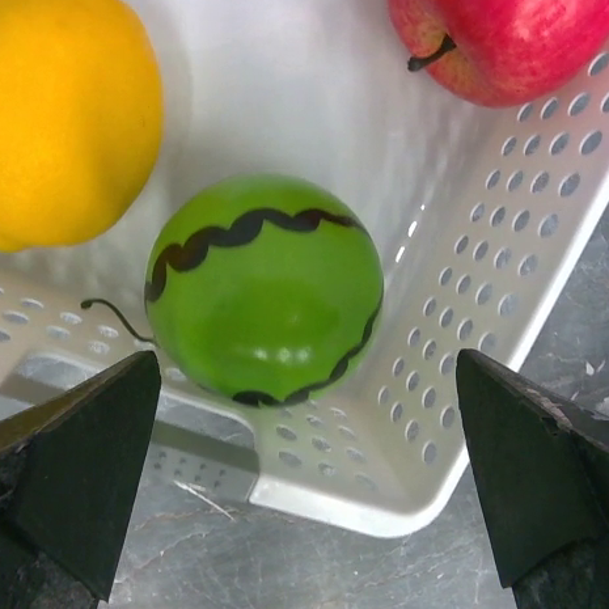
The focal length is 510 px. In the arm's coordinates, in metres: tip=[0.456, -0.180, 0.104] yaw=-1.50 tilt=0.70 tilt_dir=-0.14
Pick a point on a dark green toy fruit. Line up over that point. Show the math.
Dark green toy fruit: pixel (266, 280)
Where the gripper would land: (302, 355)
Offset right in the image ≈ -0.010 m
Offset up in the image ≈ 0.023 m
Image right, in the arm's axes = (cos(yaw), sin(yaw)) = (cos(-1.50), sin(-1.50)) = (0.071, -0.997)
Image up, in the arm's axes = (-sin(yaw), cos(yaw)) = (0.997, 0.071)
Move = offset right · image right + offset up · image up = -0.010 · (0.071, -0.997) + 0.023 · (0.997, 0.071) = (0.022, 0.012) m
Target = tip + move = (0.456, -0.180) + (0.022, 0.012) = (0.478, -0.168) m
Distance to move = √(0.022² + 0.012²) = 0.025 m
Lined up before moving (within 0.02 m)? 0.025 ≥ 0.02, so no
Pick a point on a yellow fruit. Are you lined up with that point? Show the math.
Yellow fruit: pixel (41, 111)
Where the gripper would land: (302, 355)
Offset right in the image ≈ -0.069 m
Offset up in the image ≈ 0.070 m
Image right, in the arm's axes = (cos(yaw), sin(yaw)) = (cos(-1.50), sin(-1.50)) = (0.071, -0.997)
Image up, in the arm's axes = (-sin(yaw), cos(yaw)) = (0.997, 0.071)
Move = offset right · image right + offset up · image up = -0.069 · (0.071, -0.997) + 0.070 · (0.997, 0.071) = (0.065, 0.074) m
Target = tip + move = (0.456, -0.180) + (0.065, 0.074) = (0.521, -0.106) m
Distance to move = √(0.065² + 0.074²) = 0.098 m
Lined up (within 0.02 m)? 0.098 ≥ 0.02, so no
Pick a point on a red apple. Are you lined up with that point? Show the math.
Red apple: pixel (502, 42)
Where the gripper would land: (302, 355)
Offset right in the image ≈ 0.067 m
Offset up in the image ≈ 0.094 m
Image right, in the arm's axes = (cos(yaw), sin(yaw)) = (cos(-1.50), sin(-1.50)) = (0.071, -0.997)
Image up, in the arm's axes = (-sin(yaw), cos(yaw)) = (0.997, 0.071)
Move = offset right · image right + offset up · image up = 0.067 · (0.071, -0.997) + 0.094 · (0.997, 0.071) = (0.098, -0.060) m
Target = tip + move = (0.456, -0.180) + (0.098, -0.060) = (0.554, -0.240) m
Distance to move = √(0.098² + (-0.060)²) = 0.115 m
Lined up (within 0.02 m)? 0.115 ≥ 0.02, so no
